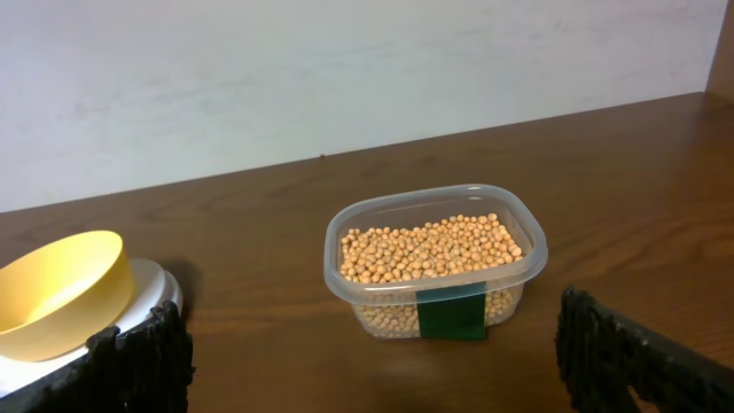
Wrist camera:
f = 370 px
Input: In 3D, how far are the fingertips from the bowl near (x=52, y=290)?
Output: 14.7 inches
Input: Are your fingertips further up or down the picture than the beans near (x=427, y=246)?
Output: down
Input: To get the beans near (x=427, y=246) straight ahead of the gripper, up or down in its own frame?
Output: down
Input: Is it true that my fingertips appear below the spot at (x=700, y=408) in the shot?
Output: no
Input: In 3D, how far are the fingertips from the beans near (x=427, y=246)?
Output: 8.3 inches
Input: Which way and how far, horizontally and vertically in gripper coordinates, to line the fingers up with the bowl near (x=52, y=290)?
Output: left 11.1 inches; down 5.5 inches
